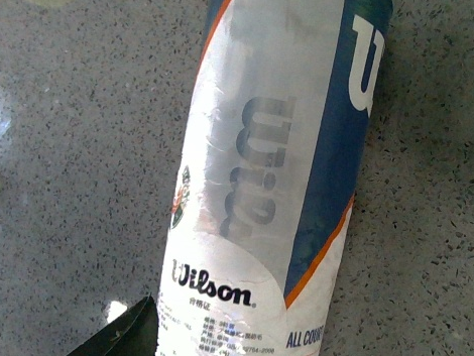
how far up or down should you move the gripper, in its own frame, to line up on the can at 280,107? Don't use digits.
four centimetres up
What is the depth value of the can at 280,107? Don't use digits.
thirteen centimetres
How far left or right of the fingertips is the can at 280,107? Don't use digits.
one centimetre to the left
